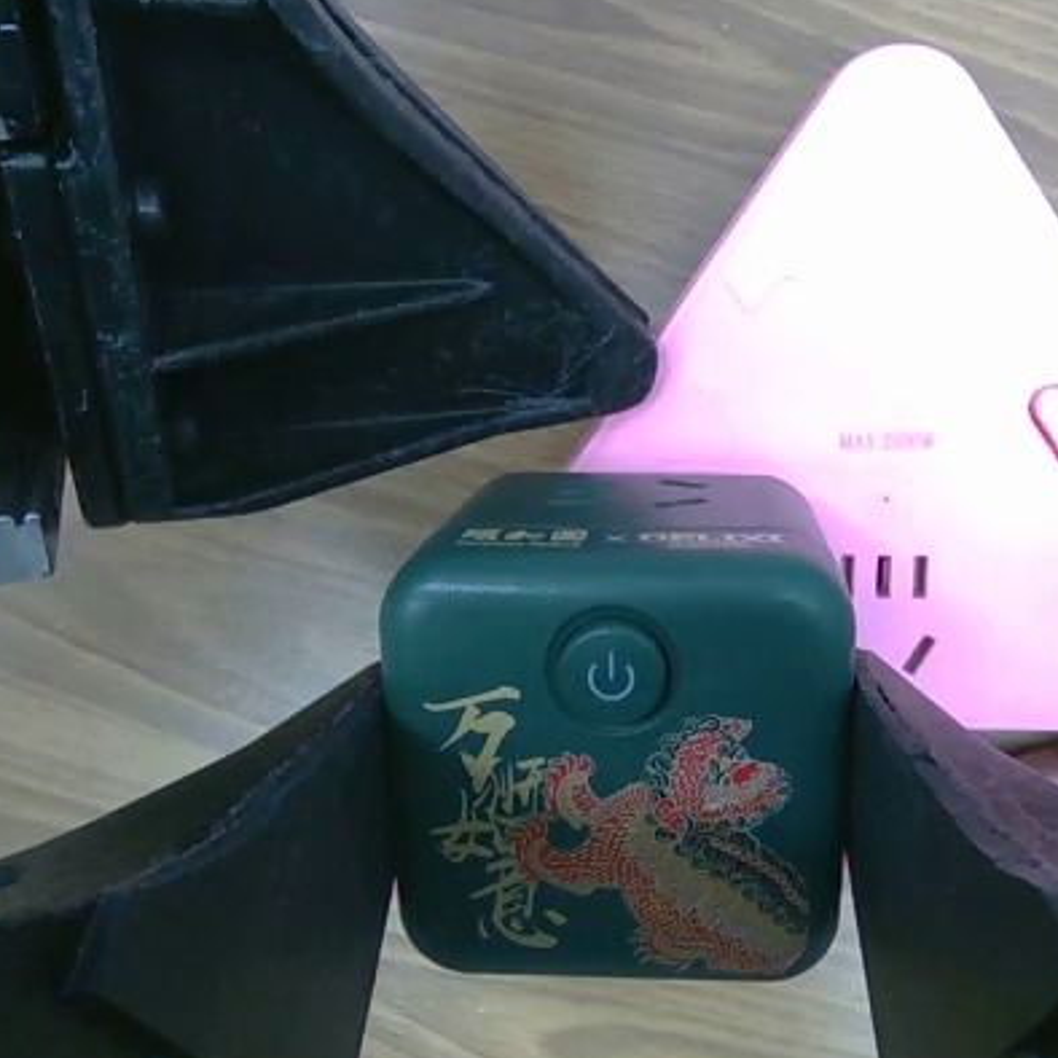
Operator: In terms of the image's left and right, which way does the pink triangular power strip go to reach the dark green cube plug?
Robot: left
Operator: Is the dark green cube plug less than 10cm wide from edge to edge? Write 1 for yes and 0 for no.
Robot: 1
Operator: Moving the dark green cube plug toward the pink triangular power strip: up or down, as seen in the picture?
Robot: up
